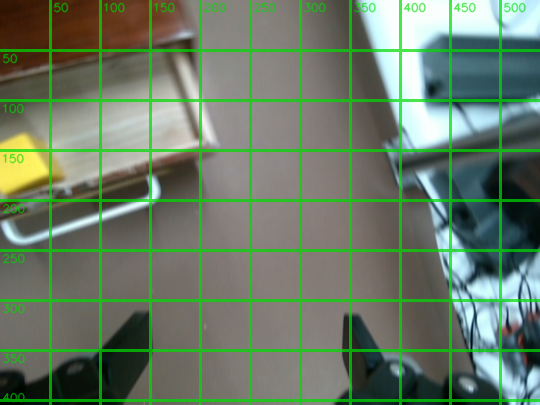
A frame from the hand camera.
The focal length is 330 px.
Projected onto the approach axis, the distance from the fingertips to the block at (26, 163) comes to 18.9 cm.
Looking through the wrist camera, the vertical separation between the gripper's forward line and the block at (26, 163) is 8.1 cm up.
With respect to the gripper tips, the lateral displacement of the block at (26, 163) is 24.6 cm left.
